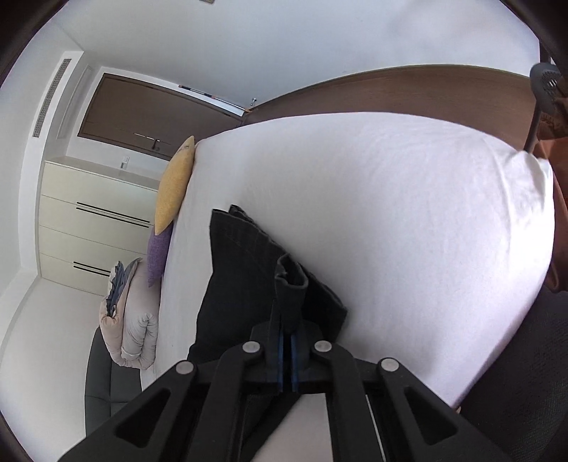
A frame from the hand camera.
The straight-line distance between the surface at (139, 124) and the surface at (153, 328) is 3.41 m.
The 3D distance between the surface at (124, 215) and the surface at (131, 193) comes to 0.35 m.
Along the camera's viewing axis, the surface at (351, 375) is 0.06 m out.
